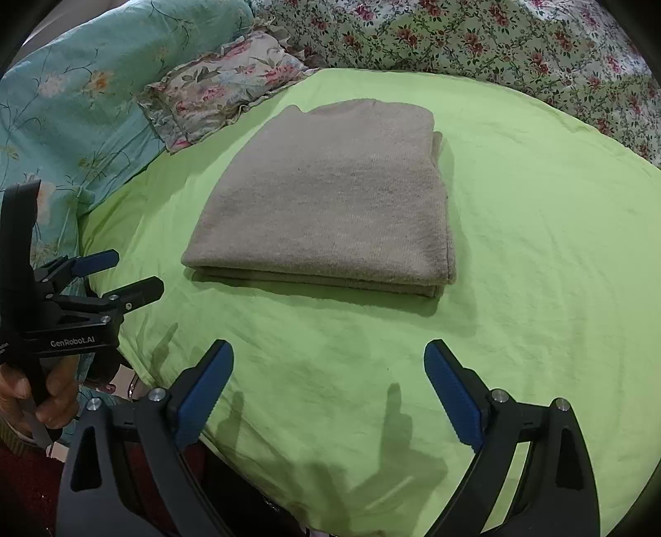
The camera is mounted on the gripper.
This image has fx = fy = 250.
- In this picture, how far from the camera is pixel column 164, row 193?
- 14.5 inches
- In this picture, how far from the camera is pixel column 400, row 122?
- 9.9 inches
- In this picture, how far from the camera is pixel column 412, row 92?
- 14.2 inches
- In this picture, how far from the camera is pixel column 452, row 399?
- 3.1 inches
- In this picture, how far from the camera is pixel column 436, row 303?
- 6.8 inches
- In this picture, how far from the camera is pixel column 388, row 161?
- 7.8 inches
